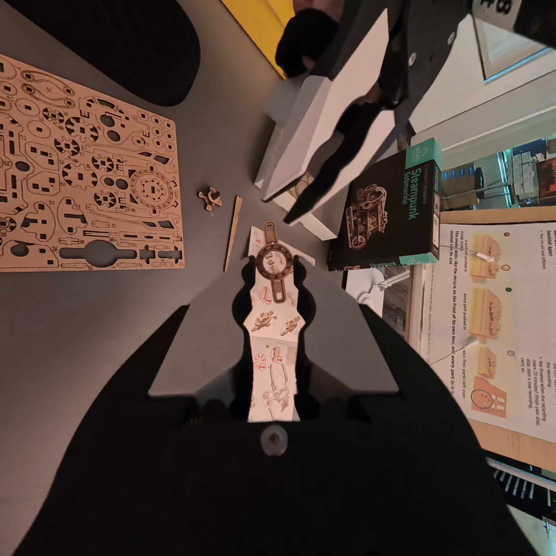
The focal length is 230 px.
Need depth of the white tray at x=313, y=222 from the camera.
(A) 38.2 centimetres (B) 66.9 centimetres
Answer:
(A)
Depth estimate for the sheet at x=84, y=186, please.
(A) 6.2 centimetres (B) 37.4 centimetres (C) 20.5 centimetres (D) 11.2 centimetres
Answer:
(C)
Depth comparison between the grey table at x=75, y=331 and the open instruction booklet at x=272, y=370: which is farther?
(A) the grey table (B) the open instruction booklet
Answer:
(B)
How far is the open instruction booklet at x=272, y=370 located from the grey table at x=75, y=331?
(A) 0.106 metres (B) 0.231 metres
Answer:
(B)
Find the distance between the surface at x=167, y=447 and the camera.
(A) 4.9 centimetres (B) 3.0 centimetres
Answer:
(A)
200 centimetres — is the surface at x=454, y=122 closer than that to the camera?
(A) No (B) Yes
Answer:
(A)
